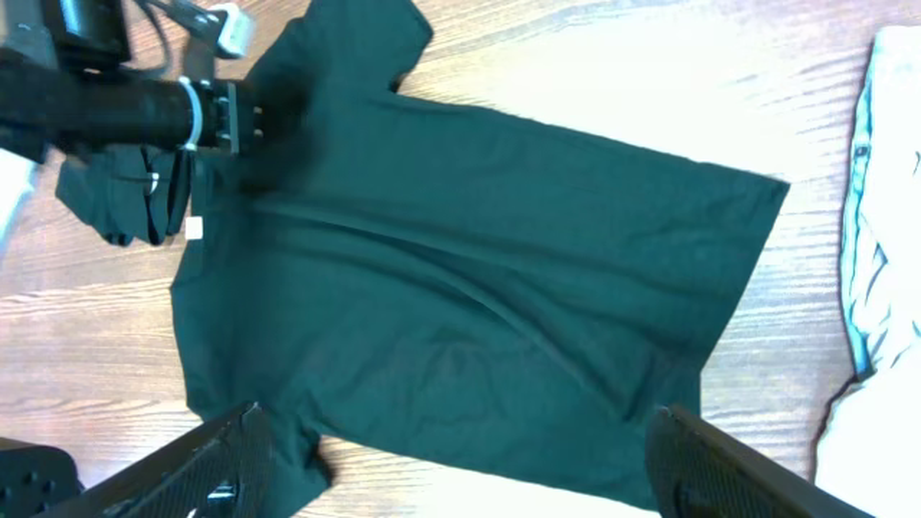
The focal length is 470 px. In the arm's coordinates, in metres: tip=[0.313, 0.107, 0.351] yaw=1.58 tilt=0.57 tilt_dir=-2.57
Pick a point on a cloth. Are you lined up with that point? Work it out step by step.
Cloth: pixel (462, 278)
Where the gripper would land: (583, 310)
Offset right in the image ≈ -0.119 m
Offset up in the image ≈ 0.030 m
Image right, in the arm's axes = (cos(yaw), sin(yaw)) = (cos(1.58), sin(1.58)) = (-0.009, 1.000)
Image up, in the arm's axes = (-sin(yaw), cos(yaw)) = (-1.000, -0.009)
Move = offset right × image right + offset up × image up = -0.119 × (-0.009, 1.000) + 0.030 × (-1.000, -0.009) = (-0.029, -0.119) m
Goal = tip + move = (0.313, 0.107) + (-0.029, -0.119) = (0.284, -0.012) m
Distance to move = √((-0.029)² + (-0.119)²) = 0.122 m
Lined up (within 0.02 m)? 0.122 ≥ 0.02, so no
